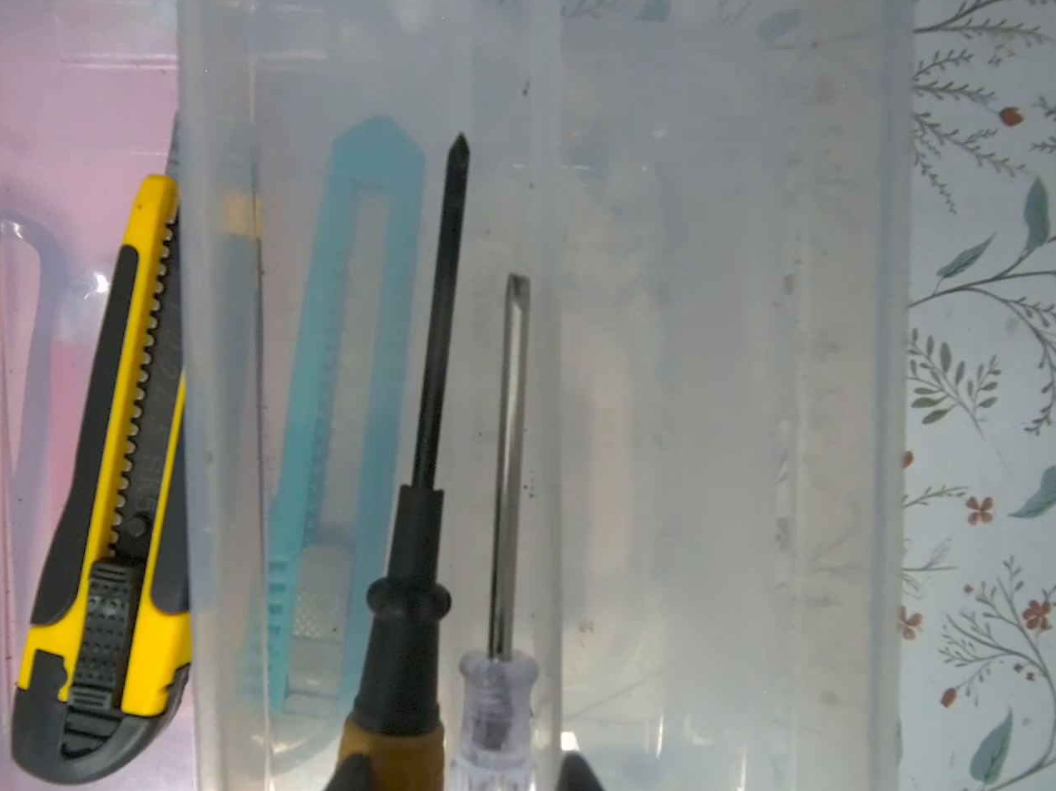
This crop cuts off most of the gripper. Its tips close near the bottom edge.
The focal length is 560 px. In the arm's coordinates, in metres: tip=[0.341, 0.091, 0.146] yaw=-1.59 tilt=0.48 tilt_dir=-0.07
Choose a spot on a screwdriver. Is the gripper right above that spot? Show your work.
Screwdriver: pixel (376, 728)
Going straight down, the gripper lands at: (453, 602)
Gap right in the image: about -0.015 m
Gap up in the image: about 0.008 m, after correcting for the viewing angle (in raw pixels, the point is below the landing spot)
Image right, in the arm's axes = (cos(yaw), sin(yaw)) = (cos(-1.59), sin(-1.59)) = (-0.019, -1.000)
Image up, in the arm's axes = (-sin(yaw), cos(yaw)) = (1.000, -0.019)
Move = gap right * image right + gap up * image up = -0.015 * (-0.019, -1.000) + 0.008 * (1.000, -0.019) = (0.008, 0.015) m
Goal = tip + move = (0.341, 0.091) + (0.008, 0.015) = (0.349, 0.106) m
Length of the move = sqrt(0.008^2 + 0.015^2) = 0.017 m
Lined up (within 0.02 m)? 0.017 < 0.02, so yes
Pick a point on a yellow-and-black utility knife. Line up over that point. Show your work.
Yellow-and-black utility knife: pixel (104, 670)
Going straight down, the gripper lands at: (453, 602)
Gap right in the image: about -0.085 m
Gap up in the image: about 0.005 m, after correcting for the viewing angle (in raw pixels, the point is below the landing spot)
Image right, in the arm's axes = (cos(yaw), sin(yaw)) = (cos(-1.59), sin(-1.59)) = (-0.019, -1.000)
Image up, in the arm's axes = (-sin(yaw), cos(yaw)) = (1.000, -0.019)
Move = gap right * image right + gap up * image up = -0.085 * (-0.019, -1.000) + 0.005 * (1.000, -0.019) = (0.007, 0.085) m
Goal = tip + move = (0.341, 0.091) + (0.007, 0.085) = (0.348, 0.176) m
Length of the move = sqrt(0.007^2 + 0.085^2) = 0.085 m
Lined up before moving (within 0.02 m)? 0.085 >= 0.02, so no
